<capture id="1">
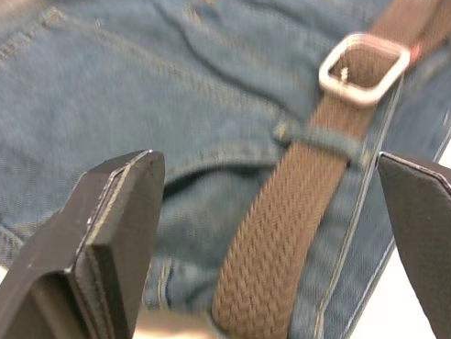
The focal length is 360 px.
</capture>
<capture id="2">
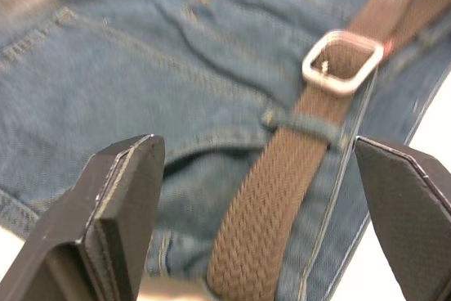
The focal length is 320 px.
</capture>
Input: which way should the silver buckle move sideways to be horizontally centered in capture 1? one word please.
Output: left
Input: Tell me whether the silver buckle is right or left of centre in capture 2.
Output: right
